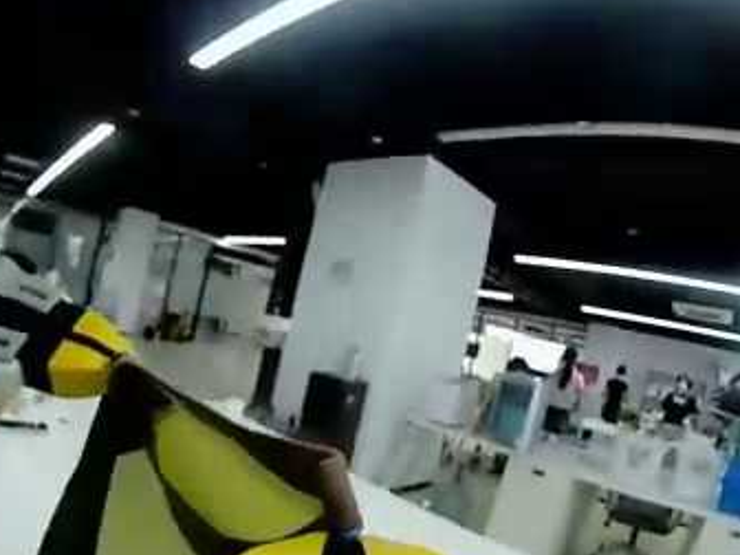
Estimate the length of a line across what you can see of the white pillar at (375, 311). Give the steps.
Actual size ≈ 137.8 cm
Opposite edges: (298, 293), (465, 333)
Size in the image = √((465 - 298)² + (333 - 293)²) = 172 px
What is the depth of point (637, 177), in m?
2.882
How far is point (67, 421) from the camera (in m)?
1.252
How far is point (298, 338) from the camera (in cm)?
368.9
